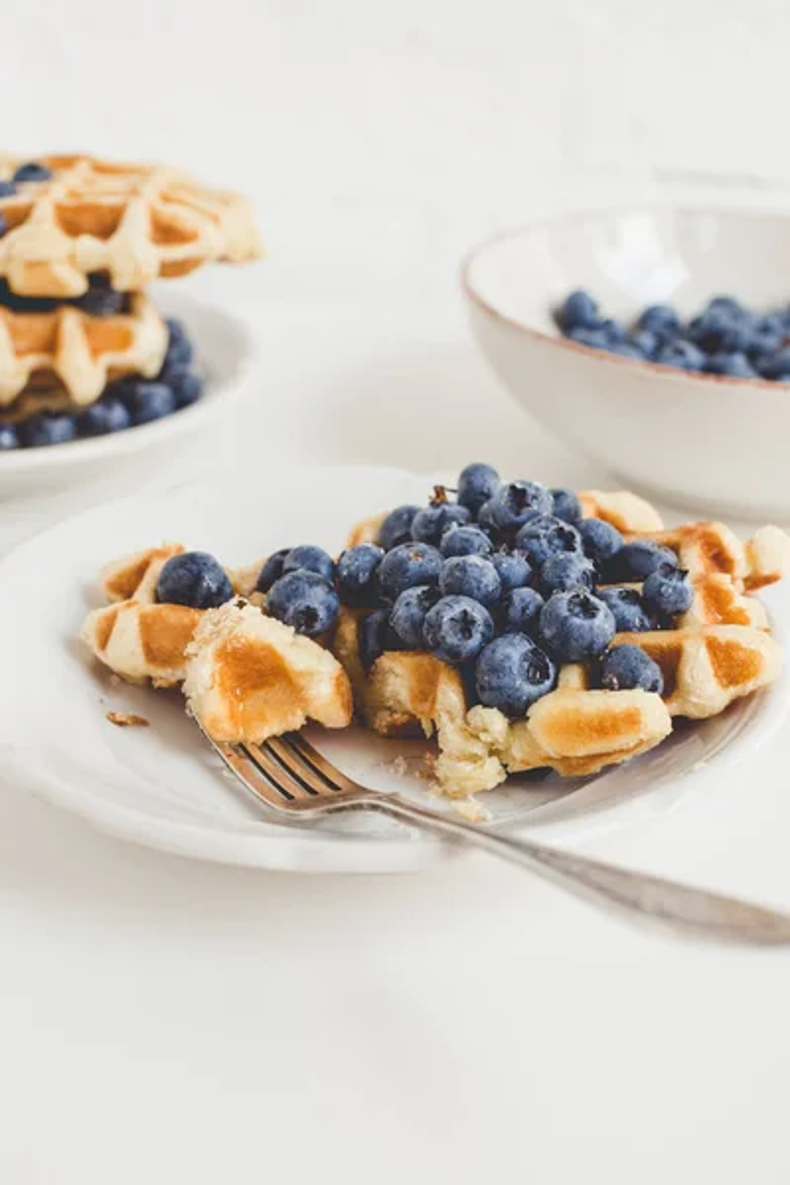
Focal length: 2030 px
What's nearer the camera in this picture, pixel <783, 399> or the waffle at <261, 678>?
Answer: The nearer one is the waffle at <261, 678>.
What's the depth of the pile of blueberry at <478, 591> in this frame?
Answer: Depth: 42.4 cm.
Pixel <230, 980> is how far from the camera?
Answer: Estimated at 38.5 cm.
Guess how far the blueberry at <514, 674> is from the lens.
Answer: Depth: 41.3 cm.
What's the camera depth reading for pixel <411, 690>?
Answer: The camera is 42.4 cm from pixel <411, 690>.
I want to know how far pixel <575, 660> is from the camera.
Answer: Its depth is about 42.0 cm.
